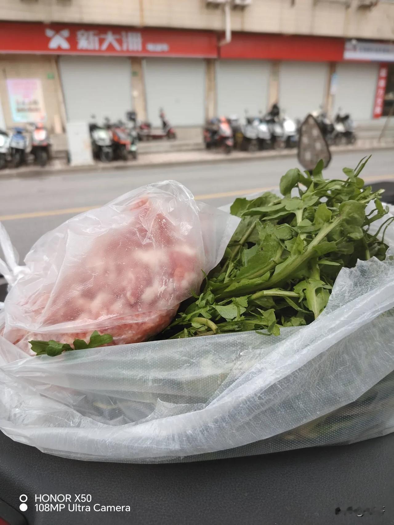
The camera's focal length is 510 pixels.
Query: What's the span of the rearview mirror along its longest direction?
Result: I'd say 0.5 feet.
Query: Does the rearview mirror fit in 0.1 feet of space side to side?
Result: no
